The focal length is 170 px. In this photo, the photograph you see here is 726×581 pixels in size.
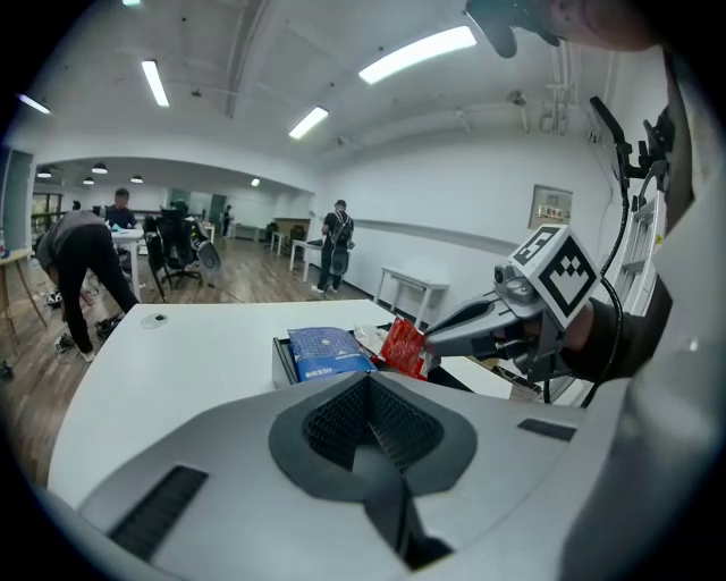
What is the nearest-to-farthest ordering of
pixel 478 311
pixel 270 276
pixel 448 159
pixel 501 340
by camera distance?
pixel 501 340
pixel 478 311
pixel 448 159
pixel 270 276

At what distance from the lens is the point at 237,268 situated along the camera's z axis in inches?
115.99

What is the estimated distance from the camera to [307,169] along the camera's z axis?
149.17 inches

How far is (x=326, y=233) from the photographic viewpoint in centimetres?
266.8

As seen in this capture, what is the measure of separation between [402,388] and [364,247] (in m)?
3.34

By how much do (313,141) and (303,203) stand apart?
1.84 metres

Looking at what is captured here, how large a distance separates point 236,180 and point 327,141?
294.1 cm

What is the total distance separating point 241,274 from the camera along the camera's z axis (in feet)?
8.99

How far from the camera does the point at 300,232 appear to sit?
4647 millimetres

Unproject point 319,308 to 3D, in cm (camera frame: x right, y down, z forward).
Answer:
(-14.9, 6.2, 53.6)

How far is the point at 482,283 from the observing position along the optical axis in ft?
6.22

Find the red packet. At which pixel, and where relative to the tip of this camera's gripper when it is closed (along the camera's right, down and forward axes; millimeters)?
[403, 346], offset (33, 10, 69)

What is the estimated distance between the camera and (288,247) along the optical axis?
15.973 ft

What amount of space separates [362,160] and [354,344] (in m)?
4.11

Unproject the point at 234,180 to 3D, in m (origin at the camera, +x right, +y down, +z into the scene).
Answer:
(-3.748, -3.075, 3.704)

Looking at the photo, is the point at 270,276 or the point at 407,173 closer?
the point at 407,173

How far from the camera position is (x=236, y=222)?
4.30 metres

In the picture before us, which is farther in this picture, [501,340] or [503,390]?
[503,390]
